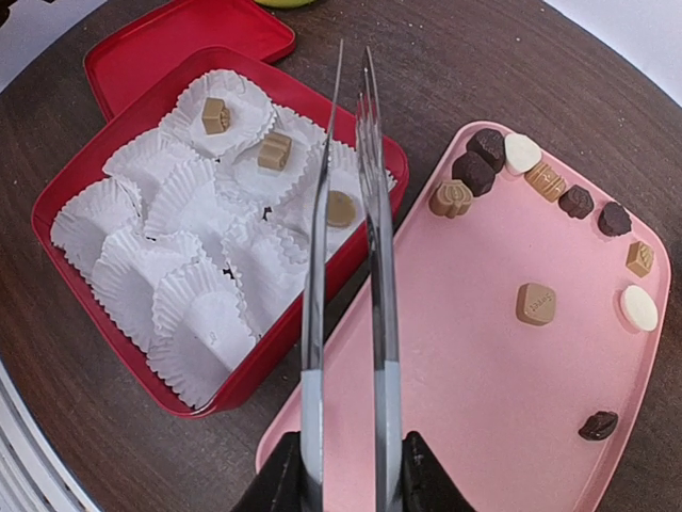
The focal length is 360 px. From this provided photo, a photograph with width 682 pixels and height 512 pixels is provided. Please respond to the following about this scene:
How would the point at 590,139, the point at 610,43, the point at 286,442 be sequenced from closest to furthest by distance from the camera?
the point at 286,442 < the point at 590,139 < the point at 610,43

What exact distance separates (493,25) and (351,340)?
0.368 meters

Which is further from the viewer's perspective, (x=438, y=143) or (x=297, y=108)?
(x=438, y=143)

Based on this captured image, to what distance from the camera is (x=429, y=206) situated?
0.241m

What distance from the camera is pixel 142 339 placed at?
0.612 ft

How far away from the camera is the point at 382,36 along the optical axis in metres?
0.307

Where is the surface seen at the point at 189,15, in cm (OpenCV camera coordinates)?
(-17.6, -26.6, 31.8)

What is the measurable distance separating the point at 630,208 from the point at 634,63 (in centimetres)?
29.0

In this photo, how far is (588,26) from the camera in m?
0.361

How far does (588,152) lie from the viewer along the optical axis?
27.1 cm

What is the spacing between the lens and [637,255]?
8.70 inches

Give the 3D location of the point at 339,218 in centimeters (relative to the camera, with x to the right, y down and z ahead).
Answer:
(-0.4, -2.2, 22.6)

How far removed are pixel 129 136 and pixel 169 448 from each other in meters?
0.213

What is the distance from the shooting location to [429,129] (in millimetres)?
268

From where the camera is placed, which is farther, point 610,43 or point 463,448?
point 610,43

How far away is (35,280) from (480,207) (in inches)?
13.85

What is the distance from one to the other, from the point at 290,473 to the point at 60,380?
0.769ft

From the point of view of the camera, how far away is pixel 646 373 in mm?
192

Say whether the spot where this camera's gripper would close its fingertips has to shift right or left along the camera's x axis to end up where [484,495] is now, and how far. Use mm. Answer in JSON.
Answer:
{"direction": "right", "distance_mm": 84}

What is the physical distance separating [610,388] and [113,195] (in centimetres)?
38.8

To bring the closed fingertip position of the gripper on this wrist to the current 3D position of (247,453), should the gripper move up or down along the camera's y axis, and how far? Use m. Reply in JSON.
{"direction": "down", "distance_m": 0.065}

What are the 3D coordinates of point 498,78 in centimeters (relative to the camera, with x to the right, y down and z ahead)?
(14.4, -16.6, 29.4)

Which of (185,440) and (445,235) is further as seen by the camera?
(445,235)

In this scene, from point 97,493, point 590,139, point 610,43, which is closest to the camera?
point 97,493

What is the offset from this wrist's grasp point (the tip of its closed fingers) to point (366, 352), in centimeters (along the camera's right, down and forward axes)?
(1.0, 0.4, 11.7)

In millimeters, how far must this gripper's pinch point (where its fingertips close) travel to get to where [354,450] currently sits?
114

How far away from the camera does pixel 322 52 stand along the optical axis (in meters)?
0.296
